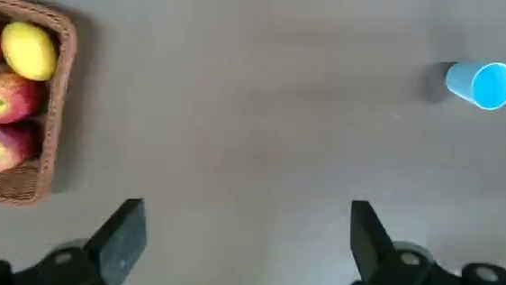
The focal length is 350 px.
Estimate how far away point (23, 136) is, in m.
0.51
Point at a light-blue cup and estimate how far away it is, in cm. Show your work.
Position in the image: (486, 84)
Endpoints: (480, 107), (481, 62)
Apparent span = √((481 − 480)² + (107 − 62)²) = 45 px
True span ≈ 7.3 cm
Distance from the camera = focal length × true span / apparent span = 350 × 7.3 / 45 = 56.8 cm
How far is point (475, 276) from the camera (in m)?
0.09
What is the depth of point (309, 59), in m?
0.59
